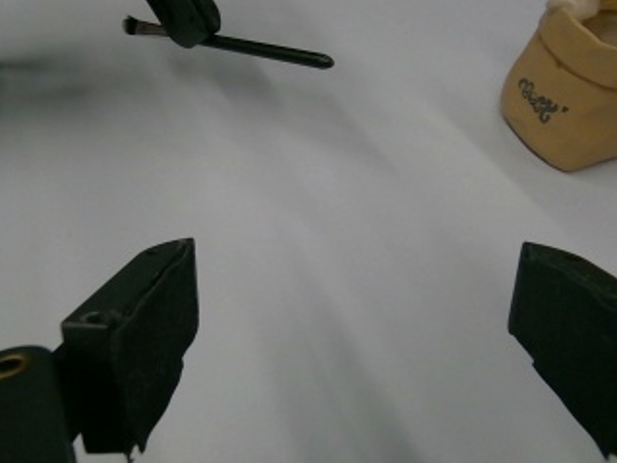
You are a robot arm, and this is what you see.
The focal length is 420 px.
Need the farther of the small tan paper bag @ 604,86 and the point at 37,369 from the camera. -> The small tan paper bag @ 604,86.
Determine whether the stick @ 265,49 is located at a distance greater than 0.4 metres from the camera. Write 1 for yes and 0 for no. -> 0
